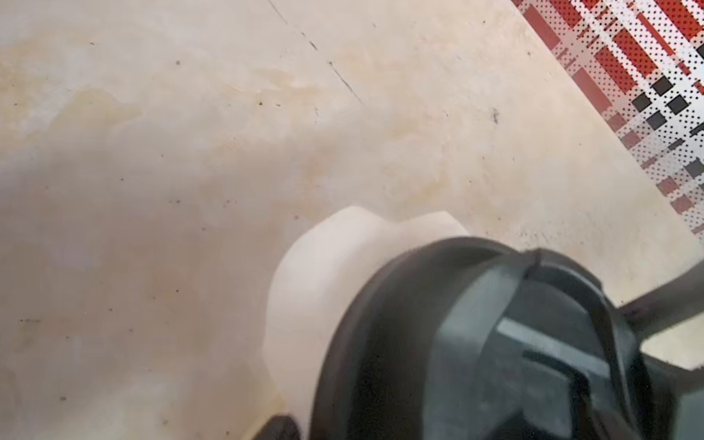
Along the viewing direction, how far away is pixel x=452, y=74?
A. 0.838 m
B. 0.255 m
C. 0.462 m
C
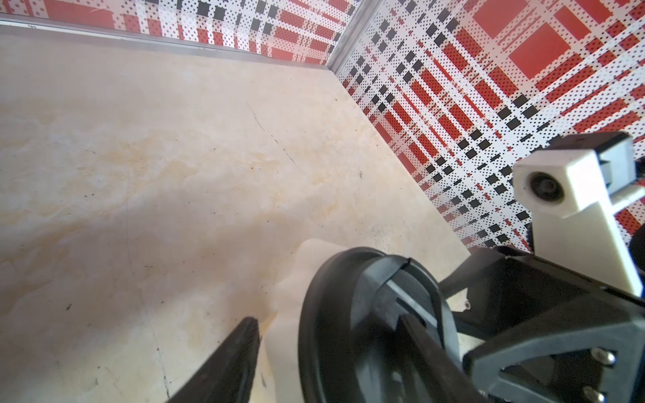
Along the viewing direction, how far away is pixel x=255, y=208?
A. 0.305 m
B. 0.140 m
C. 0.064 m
A
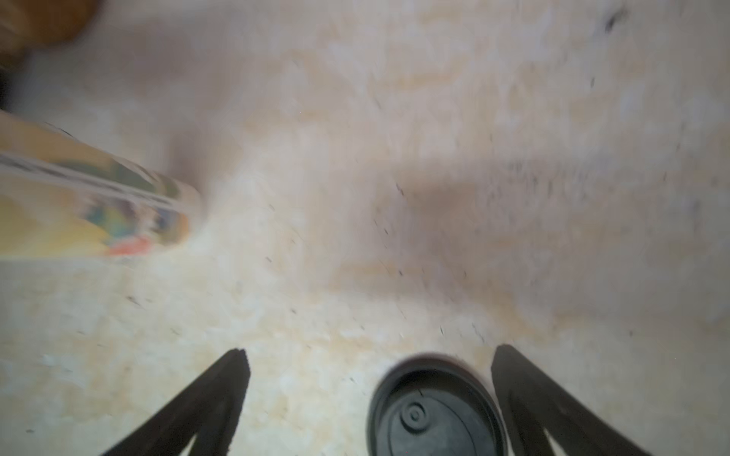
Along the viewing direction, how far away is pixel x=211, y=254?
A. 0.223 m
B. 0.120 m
A
